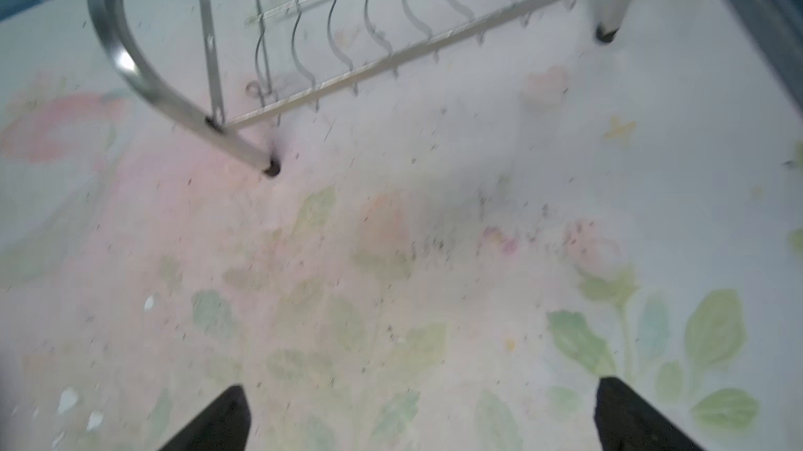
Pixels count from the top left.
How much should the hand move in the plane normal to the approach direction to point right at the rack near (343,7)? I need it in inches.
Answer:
Left: 3.0 in and up: 3.4 in
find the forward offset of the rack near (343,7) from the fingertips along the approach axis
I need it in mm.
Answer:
339 mm
